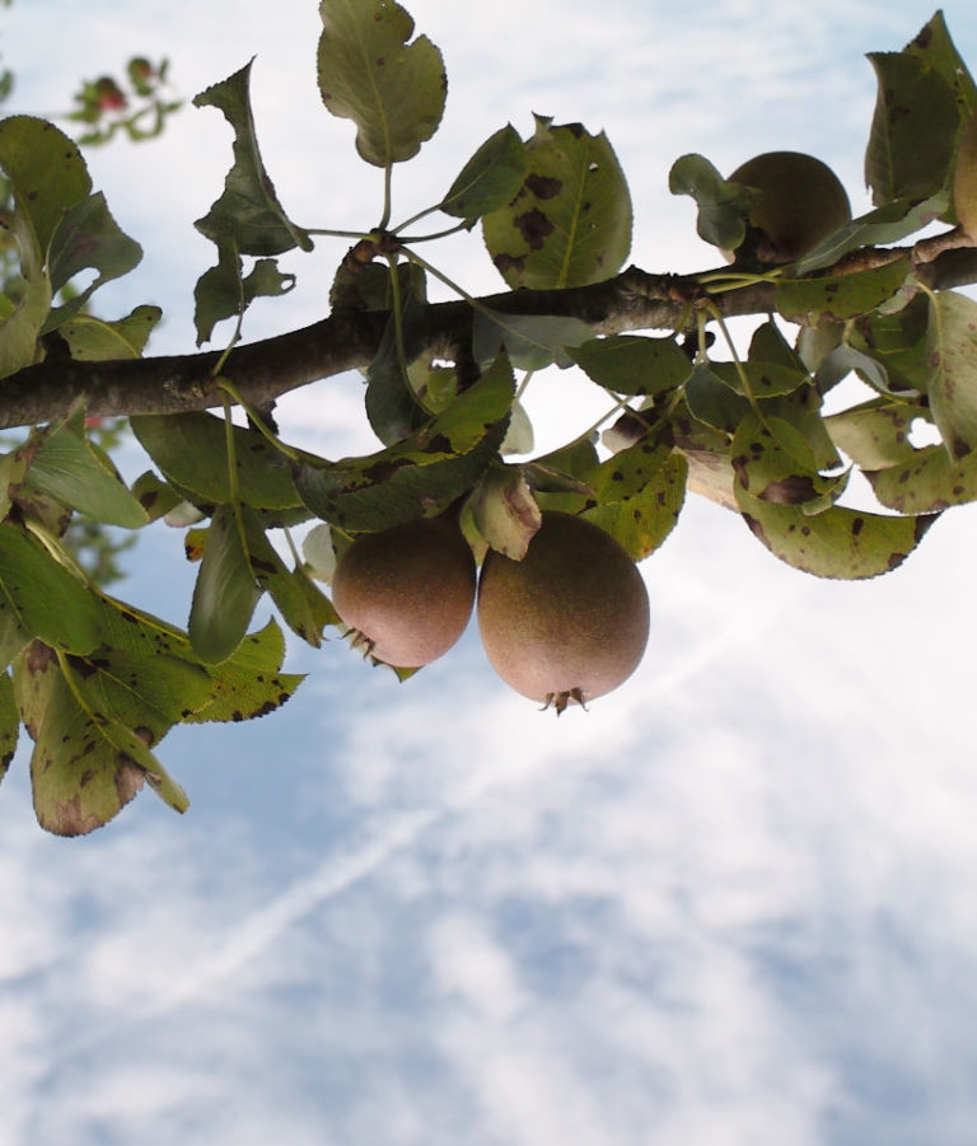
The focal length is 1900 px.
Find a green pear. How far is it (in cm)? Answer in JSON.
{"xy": [790, 205], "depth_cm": 69.1}
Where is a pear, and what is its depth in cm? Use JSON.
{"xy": [564, 614], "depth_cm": 61.1}
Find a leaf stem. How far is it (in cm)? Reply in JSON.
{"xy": [387, 196], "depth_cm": 63.4}
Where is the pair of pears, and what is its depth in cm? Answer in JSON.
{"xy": [518, 603], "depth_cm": 61.4}
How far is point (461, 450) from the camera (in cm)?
57.3
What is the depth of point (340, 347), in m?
0.623
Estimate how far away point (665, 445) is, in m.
0.651
